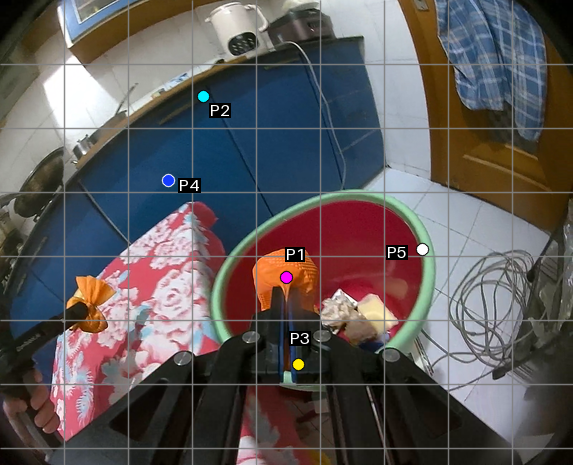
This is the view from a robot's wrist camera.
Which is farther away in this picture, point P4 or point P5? Point P4.
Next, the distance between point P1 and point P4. ~23.6 inches.
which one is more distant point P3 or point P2 Point P2.
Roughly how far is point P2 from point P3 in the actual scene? ~27.1 inches.
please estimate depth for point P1 ~4.8 inches.
